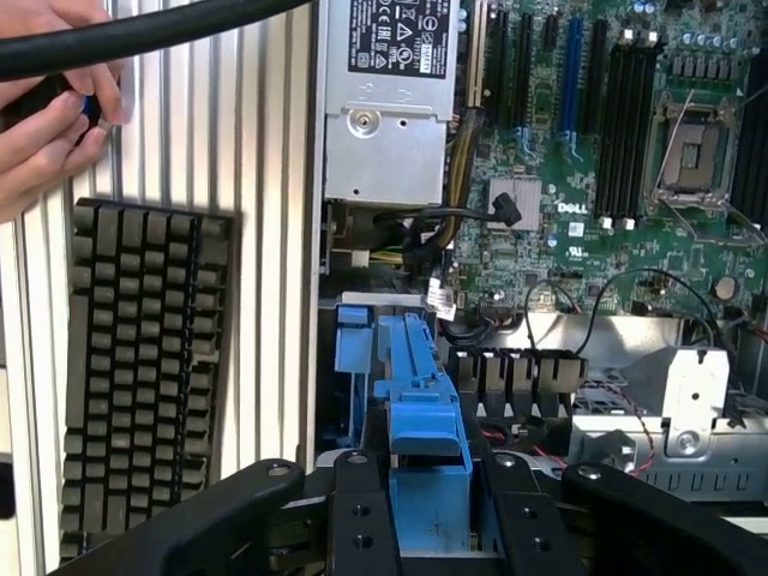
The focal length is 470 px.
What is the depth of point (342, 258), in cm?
28.7
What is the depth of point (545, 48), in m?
0.39
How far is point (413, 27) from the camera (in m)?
0.24
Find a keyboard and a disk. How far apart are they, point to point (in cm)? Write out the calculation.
Keyboard: pixel (145, 360), depth ≈ 39.5 cm
Disk: pixel (420, 415), depth ≈ 12.0 cm
Gap in the image plane ≈ 21.1 cm
Depth gap = 39.5 − 12.0 = 27.5 cm
Distance = √(gap in the image plane² + depth gap²) = √(21.1² + 27.5²) = 34.7 cm
